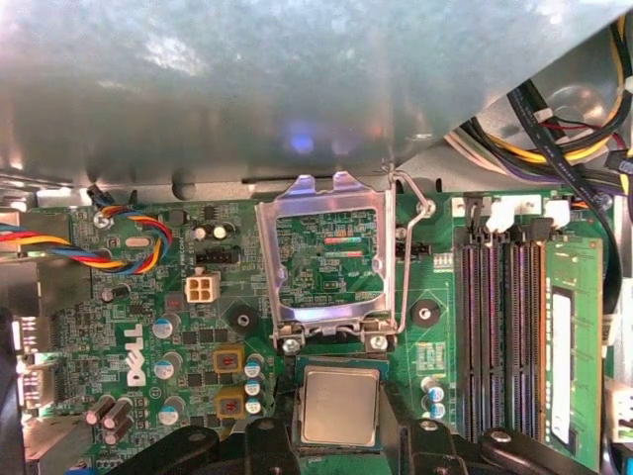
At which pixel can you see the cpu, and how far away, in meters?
[338, 401], 0.157 meters

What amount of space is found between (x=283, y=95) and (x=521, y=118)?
122 millimetres

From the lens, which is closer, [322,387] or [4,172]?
[4,172]

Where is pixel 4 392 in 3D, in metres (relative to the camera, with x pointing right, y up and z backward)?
(-0.089, -0.043, -0.110)

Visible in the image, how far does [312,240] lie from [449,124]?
0.090m

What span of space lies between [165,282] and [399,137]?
0.116 metres

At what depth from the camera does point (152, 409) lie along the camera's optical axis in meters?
0.165

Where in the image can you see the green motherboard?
(149, 328)

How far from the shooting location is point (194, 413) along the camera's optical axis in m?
0.165

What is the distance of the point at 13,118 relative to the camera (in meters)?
0.065

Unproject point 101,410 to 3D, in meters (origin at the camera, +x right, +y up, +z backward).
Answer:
(-0.087, -0.068, -0.156)

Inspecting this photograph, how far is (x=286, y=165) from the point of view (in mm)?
132

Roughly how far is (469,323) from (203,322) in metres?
0.110

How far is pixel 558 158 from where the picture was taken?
0.482ft

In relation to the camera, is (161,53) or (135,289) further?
(135,289)

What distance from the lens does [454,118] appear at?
7.6 cm

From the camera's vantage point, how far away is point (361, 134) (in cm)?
8.8

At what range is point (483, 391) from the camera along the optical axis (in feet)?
0.525

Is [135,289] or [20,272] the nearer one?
[20,272]
